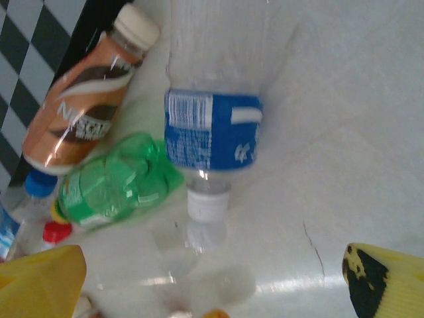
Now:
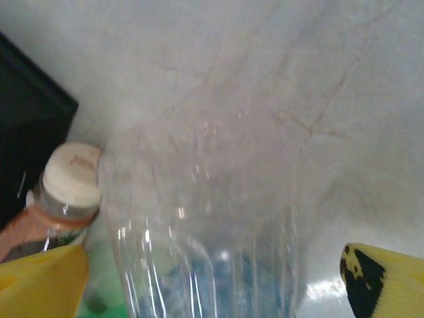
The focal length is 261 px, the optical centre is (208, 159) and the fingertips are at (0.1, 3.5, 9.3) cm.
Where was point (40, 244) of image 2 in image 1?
[104, 68]
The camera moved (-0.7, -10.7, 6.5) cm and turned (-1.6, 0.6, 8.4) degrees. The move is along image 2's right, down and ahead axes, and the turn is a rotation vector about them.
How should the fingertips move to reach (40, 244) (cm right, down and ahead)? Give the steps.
In image 1: (104, 68)
Lens distortion: small
With the camera's turn undone = (104, 68) rotated by (1.6, -0.6, -8.4) degrees = (87, 76)
Shift in y = 76 − 244 = -168 px
Pixels from centre = 76 − 159 = -83 px
Depth = (focal length × move down − pixels from centre × move ahead) ÷ shift = (261 × (-10.7) − (-83) × 6.5) ÷ (-168) = (-2792.7 − (-539.5)) ÷ (-168) = -2253.2 ÷ (-168) = 13.4 cm
Right of the camera ≈ -8.8 cm
Down from the camera ≈ 4.4 cm
Offset = (right, down, depth) − fingertips = (-8.8, 4.4, 13.4) − (0.1, 3.5, 9.3) = (-8.9, 0.9, 4.1) cm
Between the fingers? no
